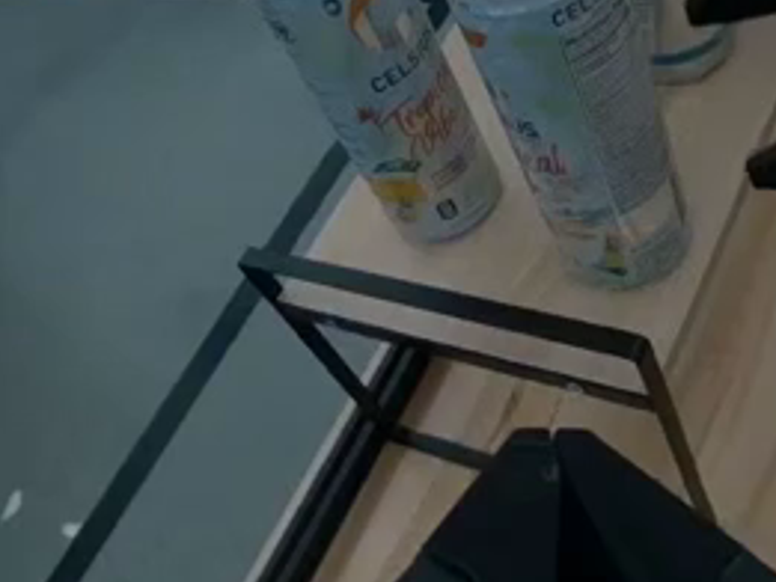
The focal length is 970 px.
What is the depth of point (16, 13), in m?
3.003
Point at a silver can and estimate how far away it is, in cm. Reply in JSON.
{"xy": [545, 7], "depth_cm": 29.2}
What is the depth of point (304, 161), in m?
2.099
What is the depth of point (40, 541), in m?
1.733
